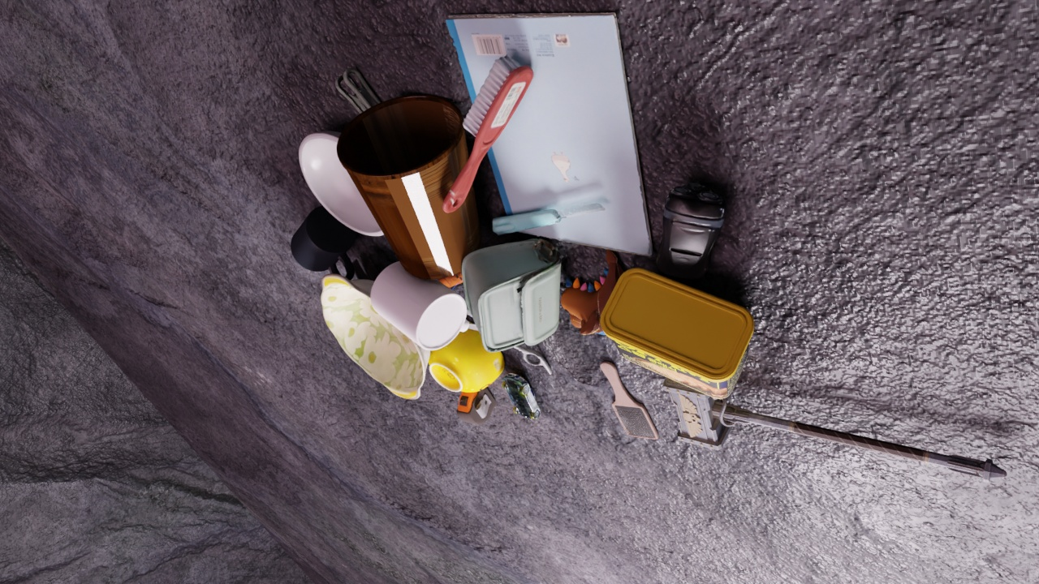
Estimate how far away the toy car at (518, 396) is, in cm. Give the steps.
Opposite edges: (510, 373), (533, 419)
True size across the line of sight ≈ 7.5 cm
Size in the image = √((533 - 510)² + (419 - 373)²) = 51 px
Focal length ≈ 740 px
Depth = focal length × true size / size in the image = 740 × 7.5 / 51 = 108.8 cm
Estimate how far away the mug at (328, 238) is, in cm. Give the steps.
Opposite edges: (297, 228), (354, 273)
True size across the line of sight ≈ 10.2 cm
Size in the image = √((354 - 297)² + (273 - 228)²) = 73 px
Depth = focal length × true size / size in the image = 740 × 10.2 / 73 = 103.4 cm
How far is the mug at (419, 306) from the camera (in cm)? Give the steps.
Opposite edges: (376, 277), (463, 331)
True size across the line of sight ≈ 12.2 cm
Size in the image = √((463 - 376)² + (331 - 277)²) = 102 px
Depth = focal length × true size / size in the image = 740 × 12.2 / 102 = 88.5 cm
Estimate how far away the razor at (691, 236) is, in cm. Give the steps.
Opposite edges: (697, 182), (684, 279)
True size across the line of sight ≈ 9.1 cm
Size in the image = √((697 - 684)² + (279 - 182)²) = 98 px
Depth = focal length × true size / size in the image = 740 × 9.1 / 98 = 68.7 cm
